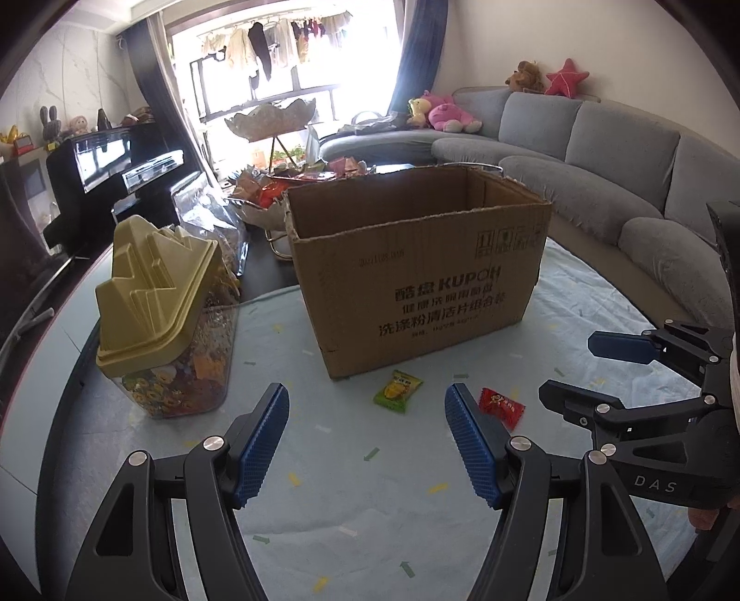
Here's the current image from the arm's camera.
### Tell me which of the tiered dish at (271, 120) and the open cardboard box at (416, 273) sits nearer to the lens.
open cardboard box

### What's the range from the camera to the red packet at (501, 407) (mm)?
217

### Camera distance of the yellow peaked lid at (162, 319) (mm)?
200

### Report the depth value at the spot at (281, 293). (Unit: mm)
398

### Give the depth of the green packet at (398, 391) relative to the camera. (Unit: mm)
244

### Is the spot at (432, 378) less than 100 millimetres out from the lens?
no

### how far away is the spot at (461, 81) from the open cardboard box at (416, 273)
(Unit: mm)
3132

